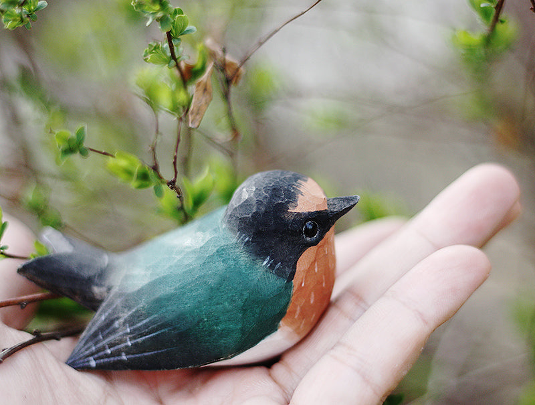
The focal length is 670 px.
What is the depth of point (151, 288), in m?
0.15
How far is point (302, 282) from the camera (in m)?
0.15
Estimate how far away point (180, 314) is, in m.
0.15
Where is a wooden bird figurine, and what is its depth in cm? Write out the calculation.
Location: (206, 280)
Opposite edges: (67, 361), (356, 203)
Span in pixels = sqrt((356 - 67)**2 + (361 - 203)**2) = 329 px
Actual span ~ 7.4 cm
Distance from the camera = focal length * actual span / span in pixels = 670 * 7.4 / 329 = 15.1 cm
